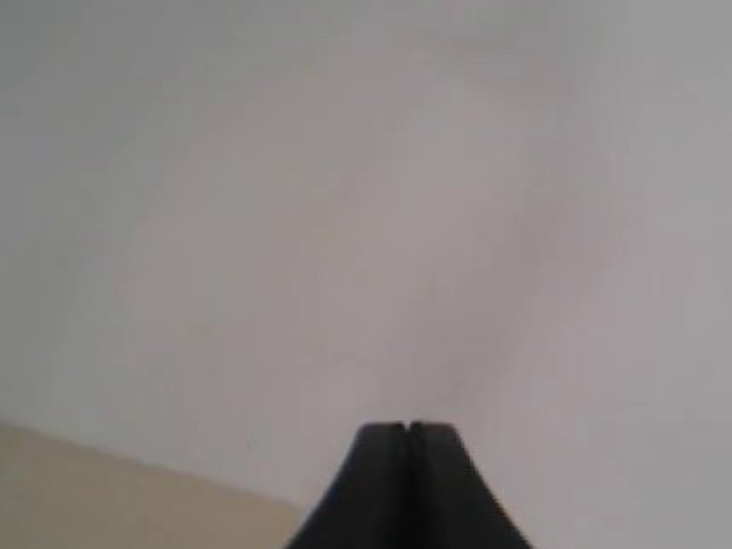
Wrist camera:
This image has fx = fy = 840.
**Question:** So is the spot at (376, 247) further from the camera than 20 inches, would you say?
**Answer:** Yes

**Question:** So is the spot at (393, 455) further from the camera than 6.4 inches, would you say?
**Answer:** No

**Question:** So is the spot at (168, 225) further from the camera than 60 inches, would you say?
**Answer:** No

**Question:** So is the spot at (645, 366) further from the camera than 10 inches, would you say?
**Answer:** Yes

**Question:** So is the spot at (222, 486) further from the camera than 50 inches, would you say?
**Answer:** No

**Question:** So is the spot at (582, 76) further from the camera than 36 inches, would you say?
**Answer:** No

